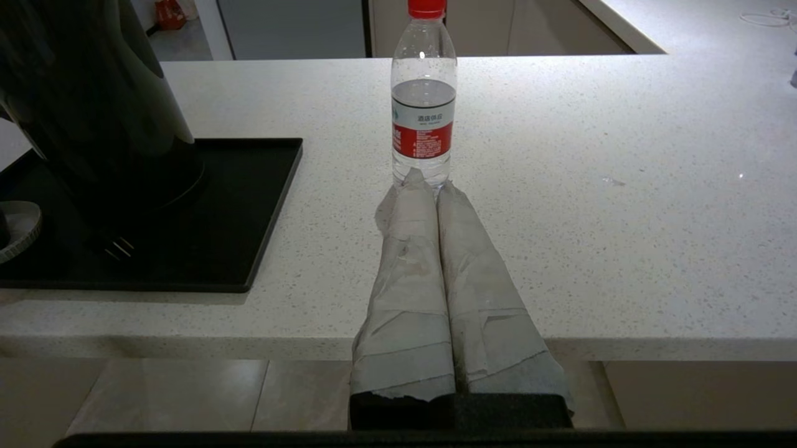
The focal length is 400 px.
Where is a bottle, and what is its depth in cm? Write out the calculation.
Location: (424, 58)
Edges: (392, 92), (455, 94)
Size in pixels = √((455 − 392)² + (94 − 92)²) = 63 px
True size ≈ 5.9 cm
Depth = focal length × true size / size in pixels = 400 × 5.9 / 63 = 37.5 cm
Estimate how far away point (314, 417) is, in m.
1.02
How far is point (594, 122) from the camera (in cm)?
55.8
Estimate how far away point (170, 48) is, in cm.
279.5
